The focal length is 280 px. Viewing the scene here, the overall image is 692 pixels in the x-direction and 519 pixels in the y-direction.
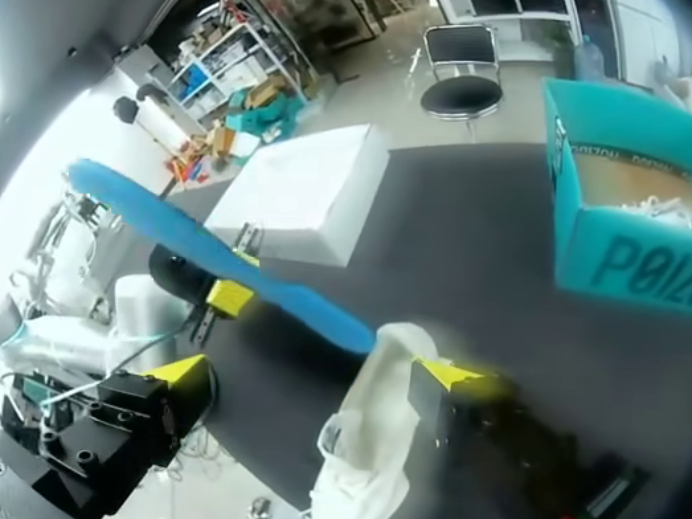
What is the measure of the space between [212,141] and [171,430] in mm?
3952

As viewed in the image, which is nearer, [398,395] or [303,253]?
[398,395]

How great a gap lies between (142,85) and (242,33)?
2340mm

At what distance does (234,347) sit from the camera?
1.645 feet

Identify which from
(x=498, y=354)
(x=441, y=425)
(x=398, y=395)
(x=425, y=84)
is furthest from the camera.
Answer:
(x=425, y=84)

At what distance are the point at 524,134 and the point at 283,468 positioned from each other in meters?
1.966

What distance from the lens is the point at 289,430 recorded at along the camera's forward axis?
35.9 centimetres

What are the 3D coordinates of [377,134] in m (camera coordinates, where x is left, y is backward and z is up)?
(-0.072, -0.550, 0.264)

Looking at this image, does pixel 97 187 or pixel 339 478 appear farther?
pixel 339 478

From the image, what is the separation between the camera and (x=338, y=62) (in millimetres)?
3780

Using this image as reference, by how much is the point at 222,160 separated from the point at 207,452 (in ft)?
11.312

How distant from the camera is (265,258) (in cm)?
60.1

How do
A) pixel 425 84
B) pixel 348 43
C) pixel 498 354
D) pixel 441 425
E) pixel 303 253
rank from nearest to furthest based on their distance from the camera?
pixel 441 425 < pixel 498 354 < pixel 303 253 < pixel 425 84 < pixel 348 43

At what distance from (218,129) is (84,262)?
2.773 metres

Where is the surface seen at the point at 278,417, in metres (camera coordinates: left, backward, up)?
(0.100, -0.380, -0.249)

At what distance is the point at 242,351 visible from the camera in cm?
48.6

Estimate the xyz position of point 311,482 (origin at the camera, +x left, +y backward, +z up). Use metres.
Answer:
(0.038, -0.298, -0.312)

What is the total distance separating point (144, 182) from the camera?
3.610 metres

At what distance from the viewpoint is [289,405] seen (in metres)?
0.386

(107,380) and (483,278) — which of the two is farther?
(483,278)

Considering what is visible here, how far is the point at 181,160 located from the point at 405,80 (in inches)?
148.84

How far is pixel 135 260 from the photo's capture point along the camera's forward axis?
1.101m

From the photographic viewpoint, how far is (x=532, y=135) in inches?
53.09
